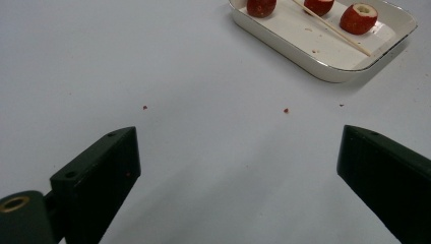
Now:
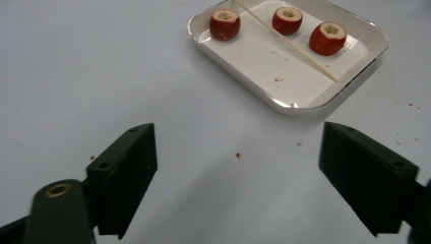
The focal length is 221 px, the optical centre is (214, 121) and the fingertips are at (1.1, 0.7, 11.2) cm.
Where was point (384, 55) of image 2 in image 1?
[410, 37]
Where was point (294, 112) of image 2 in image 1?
[336, 75]
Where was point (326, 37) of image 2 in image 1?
[360, 15]
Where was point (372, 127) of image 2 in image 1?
[407, 95]
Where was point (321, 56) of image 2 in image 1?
[352, 35]
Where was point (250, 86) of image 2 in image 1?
[292, 52]
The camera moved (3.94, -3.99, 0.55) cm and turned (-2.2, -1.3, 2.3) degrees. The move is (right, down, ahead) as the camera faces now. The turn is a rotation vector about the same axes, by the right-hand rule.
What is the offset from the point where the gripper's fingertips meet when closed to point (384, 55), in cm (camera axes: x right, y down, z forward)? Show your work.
In image 1: (410, 37)
Lens distortion: small
With the camera's turn undone = (410, 37) rotated by (2.2, 1.3, -2.3) degrees = (419, 17)
Disparity in y = 17 - 55 = -38 px
Pixels from centre = 17 - 121 = -104 px
Depth = (focal length · move down - pixels from centre · move ahead) / disparity = (221 · (-3.99) - (-104) · 0.55) / (-38) = (-881.79 - (-57.2)) / (-38) = -824.59 / (-38) = 21.7 cm
Right of the camera ≈ 16.9 cm
Down from the camera ≈ -6.6 cm
Offset = (right, down, depth) - fingertips = (16.9, -6.6, 21.7) - (1.1, 0.7, 11.2) = (15.8, -7.3, 10.5) cm
Is that point where the fingertips would close? no
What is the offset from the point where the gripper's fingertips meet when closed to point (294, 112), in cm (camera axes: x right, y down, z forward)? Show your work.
In image 1: (336, 75)
Lens distortion: small
With the camera's turn undone = (336, 75) rotated by (2.2, 1.3, -2.3) degrees = (342, 60)
Disparity in y = 60 - 112 = -52 px
Pixels from centre = 60 - 121 = -61 px
Depth = (focal length · move down - pixels from centre · move ahead) / disparity = (221 · (-3.99) - (-61) · 0.55) / (-52) = (-881.79 - (-33.55)) / (-52) = -848.24 / (-52) = 16.3 cm
Right of the camera = (x - centre x) · depth / focal length = (294 - 214) · 16.3 / 221 = 5.9 cm
Down from the camera = (y - centre y) · depth / focal length = (112 - 121) · 16.3 / 221 = -0.7 cm
Offset = (right, down, depth) - fingertips = (5.9, -0.7, 16.3) - (1.1, 0.7, 11.2) = (4.8, -1.4, 5.1) cm
Is that point where the fingertips would close? no
